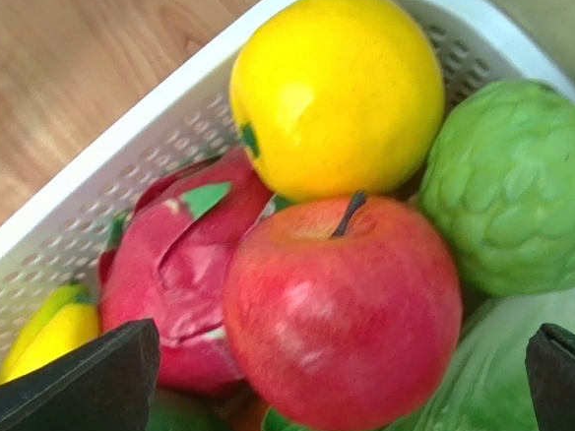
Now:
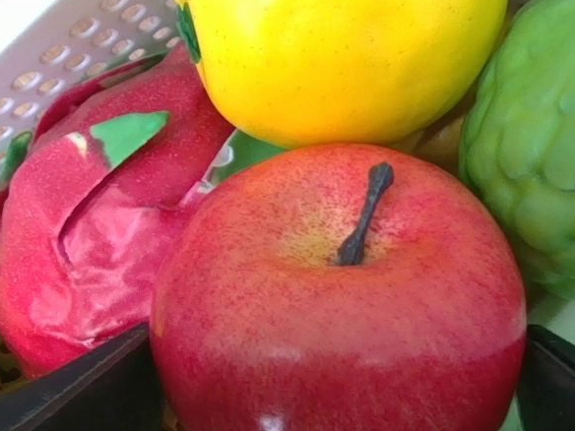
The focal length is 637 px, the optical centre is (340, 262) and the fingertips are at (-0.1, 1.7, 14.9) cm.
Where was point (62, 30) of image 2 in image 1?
[156, 137]
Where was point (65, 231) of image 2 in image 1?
[163, 263]
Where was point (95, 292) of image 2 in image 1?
[182, 306]
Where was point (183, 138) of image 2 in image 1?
[240, 200]
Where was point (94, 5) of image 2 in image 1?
[177, 120]
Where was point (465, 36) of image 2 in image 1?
[417, 122]
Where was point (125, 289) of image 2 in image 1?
[202, 303]
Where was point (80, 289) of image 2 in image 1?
[171, 304]
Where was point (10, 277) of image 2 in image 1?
[120, 300]
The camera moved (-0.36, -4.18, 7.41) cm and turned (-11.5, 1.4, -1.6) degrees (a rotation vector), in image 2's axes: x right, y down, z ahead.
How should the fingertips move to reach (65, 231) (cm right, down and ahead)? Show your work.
Same point in image 1: (163, 263)
Lens distortion: small
Corrected for the turn = (163, 263) rotated by (11.5, -1.4, 1.6) degrees = (144, 128)
Disparity in y = 128 - 231 = -103 px
Pixels from centre = 128 - 262 = -134 px
Depth = (focal length * move down - pixels from centre * move ahead) / disparity = (637 * (-4.18) - (-134) * 7.41) / (-103) = (-2662.66 - (-992.94)) / (-103) = -1669.72 / (-103) = 16.2 cm
Right of the camera = (x - centre x) * depth / focal length = (65 - 340) * 16.2 / 637 = -7.0 cm
Down from the camera = (y - centre y) * depth / focal length = (231 - 262) * 16.2 / 637 = -0.8 cm
Offset = (right, down, depth) - fingertips = (-7.0, -0.8, 16.2) - (-0.1, 1.7, 14.9) = (-6.9, -2.5, 1.3) cm
Between the fingers? no
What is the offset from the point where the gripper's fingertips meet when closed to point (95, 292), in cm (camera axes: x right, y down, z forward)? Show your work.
Same point in image 1: (182, 306)
Lens distortion: small
Corrected for the turn = (182, 306) rotated by (11.5, -1.4, 1.6) degrees = (165, 173)
Disparity in y = 173 - 292 = -119 px
Pixels from centre = 173 - 262 = -89 px
Depth = (focal length * move down - pixels from centre * move ahead) / disparity = (637 * (-4.18) - (-89) * 7.41) / (-119) = (-2662.66 - (-659.49)) / (-119) = -2003.17 / (-119) = 16.8 cm
Right of the camera = (x - centre x) * depth / focal length = (95 - 340) * 16.8 / 637 = -6.5 cm
Down from the camera = (y - centre y) * depth / focal length = (292 - 262) * 16.8 / 637 = 0.8 cm
Offset = (right, down, depth) - fingertips = (-6.5, 0.8, 16.8) - (-0.1, 1.7, 14.9) = (-6.4, -0.9, 1.9) cm
Between the fingers? no
